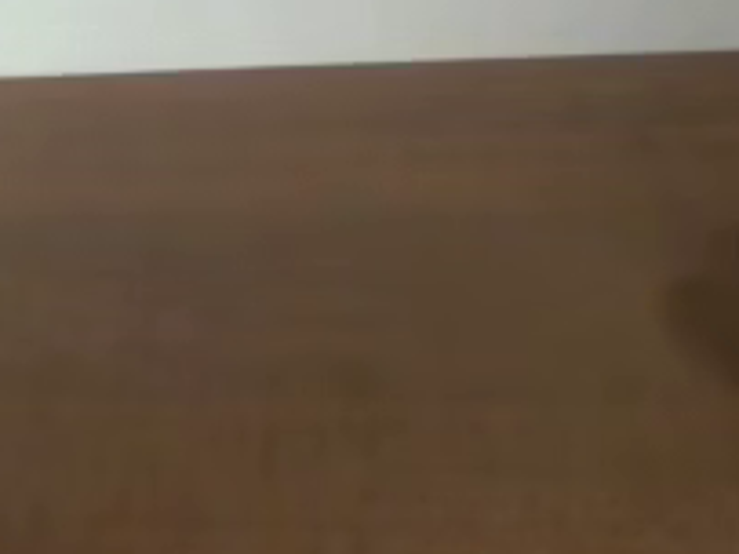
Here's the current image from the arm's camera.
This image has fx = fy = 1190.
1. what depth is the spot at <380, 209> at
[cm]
About 49.3 cm from the camera.
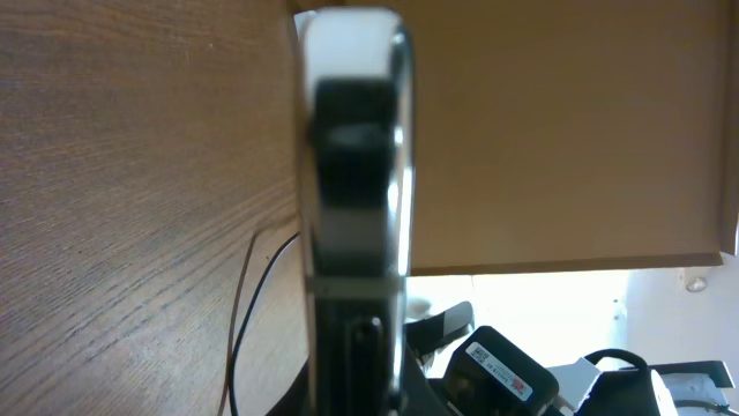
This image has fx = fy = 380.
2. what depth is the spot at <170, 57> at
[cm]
About 27.1 cm from the camera.
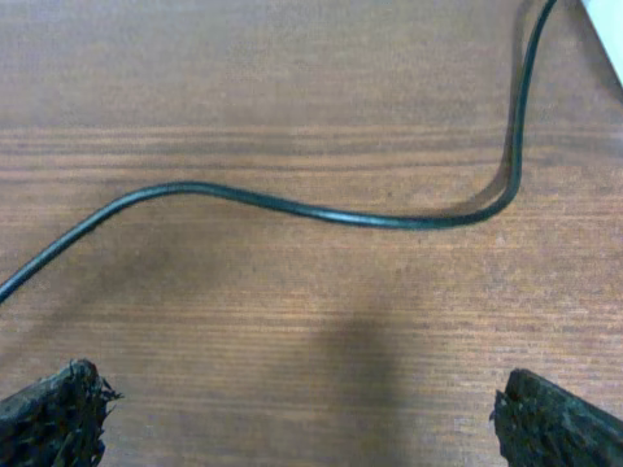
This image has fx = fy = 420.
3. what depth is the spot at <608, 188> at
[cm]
About 17.4 cm from the camera.
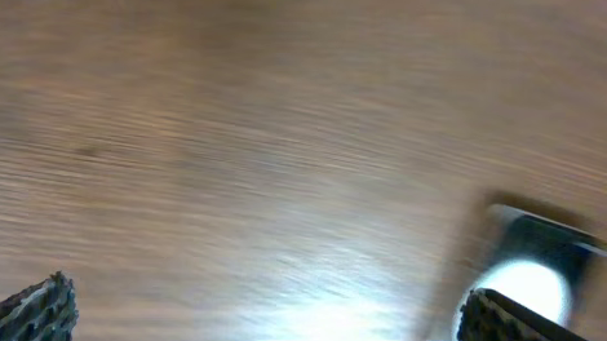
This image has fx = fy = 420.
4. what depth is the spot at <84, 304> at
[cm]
About 13.3 cm from the camera.
